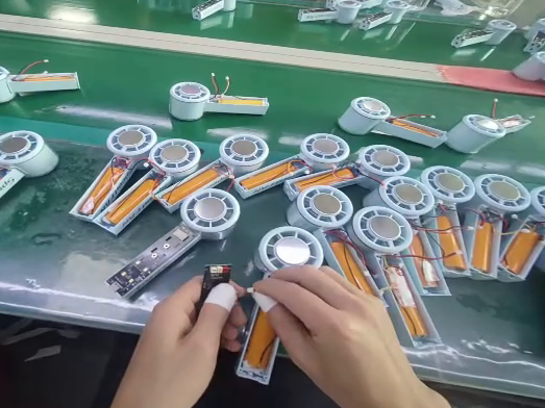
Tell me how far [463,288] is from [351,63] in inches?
21.40

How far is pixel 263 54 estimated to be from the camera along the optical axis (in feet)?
2.154

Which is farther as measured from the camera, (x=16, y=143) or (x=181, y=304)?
(x=16, y=143)

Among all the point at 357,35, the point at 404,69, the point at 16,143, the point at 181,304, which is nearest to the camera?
the point at 181,304

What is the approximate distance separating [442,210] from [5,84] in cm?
64.1

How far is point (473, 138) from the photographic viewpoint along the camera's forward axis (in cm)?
51.2

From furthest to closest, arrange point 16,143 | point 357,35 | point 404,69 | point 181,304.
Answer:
point 357,35 → point 404,69 → point 16,143 → point 181,304

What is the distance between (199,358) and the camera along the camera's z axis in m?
0.257

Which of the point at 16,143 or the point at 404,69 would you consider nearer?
the point at 16,143

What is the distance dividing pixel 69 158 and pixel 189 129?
0.628 feet

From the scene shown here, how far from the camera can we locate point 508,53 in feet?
2.860

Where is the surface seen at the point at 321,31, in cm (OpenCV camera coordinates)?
(13.4, -59.1, 77.1)

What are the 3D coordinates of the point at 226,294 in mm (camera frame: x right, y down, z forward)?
(-41, 93, 302)

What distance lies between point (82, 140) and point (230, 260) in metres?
0.289

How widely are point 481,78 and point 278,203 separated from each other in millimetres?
600

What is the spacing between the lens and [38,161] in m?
0.355

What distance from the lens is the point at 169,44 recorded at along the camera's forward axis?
600 mm

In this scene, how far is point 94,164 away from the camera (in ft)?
1.331

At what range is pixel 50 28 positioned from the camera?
22.29 inches

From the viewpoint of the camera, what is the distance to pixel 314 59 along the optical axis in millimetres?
647

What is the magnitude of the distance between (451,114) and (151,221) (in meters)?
0.619

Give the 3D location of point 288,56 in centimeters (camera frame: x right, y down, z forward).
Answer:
(3.8, -42.0, 65.1)
